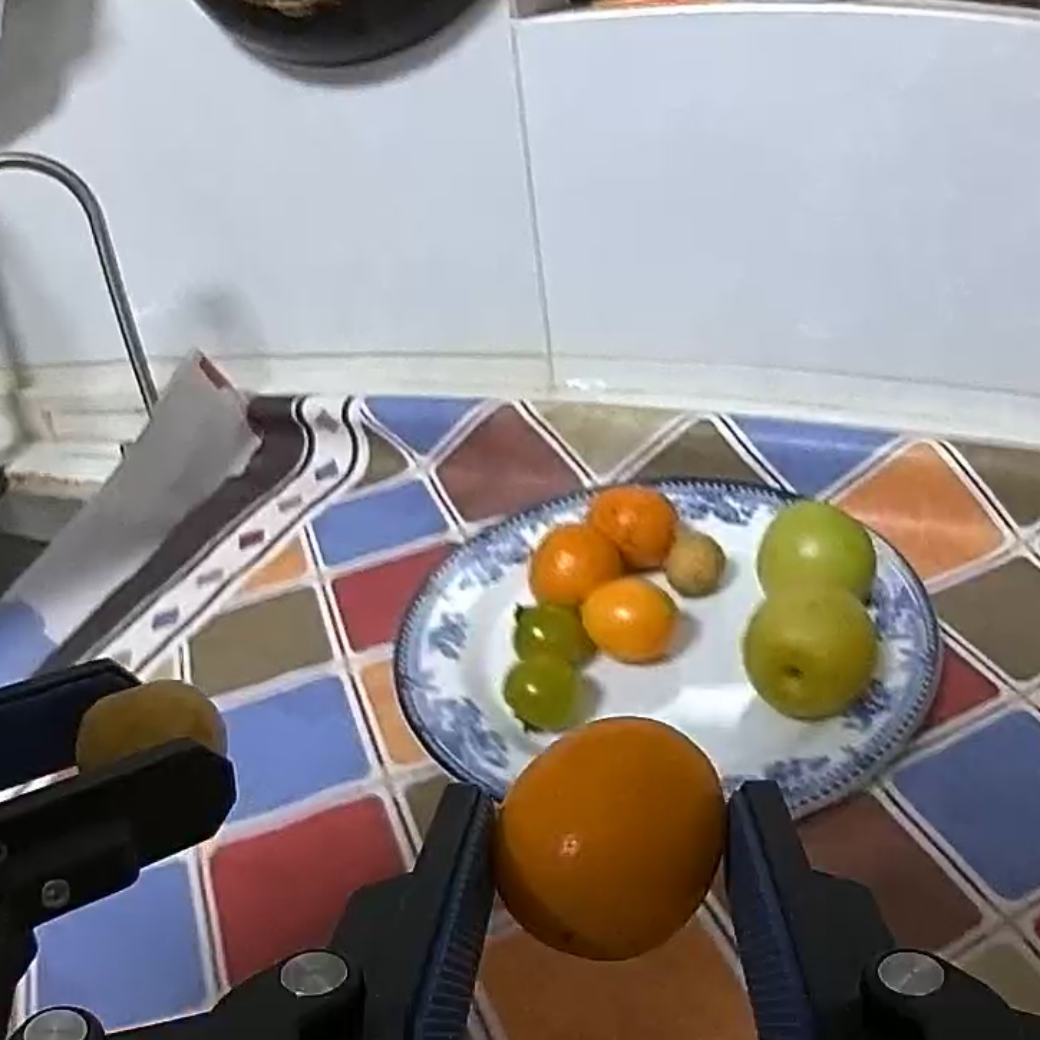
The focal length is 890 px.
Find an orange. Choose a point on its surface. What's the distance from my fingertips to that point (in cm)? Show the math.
Where the fingertips would meet: pixel (617, 810), depth ≈ 12.9 cm
Orange: pixel (608, 838), depth ≈ 11.0 cm
Forward = object depth − fingertip depth = 11.0 − 12.9 = -1.9 cm
Right of the fingertips ≈ -0.1 cm
Down from the fingertips ≈ -0.2 cm
Total distance = √(forward² + right² + down²) = √((-1.9)² + (-0.1)² + (-0.2)²) = 1.9 cm
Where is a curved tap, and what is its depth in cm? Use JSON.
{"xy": [108, 248], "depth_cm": 41.1}
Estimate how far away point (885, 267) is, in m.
0.392
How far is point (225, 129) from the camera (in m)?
0.449
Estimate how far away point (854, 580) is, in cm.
33.9
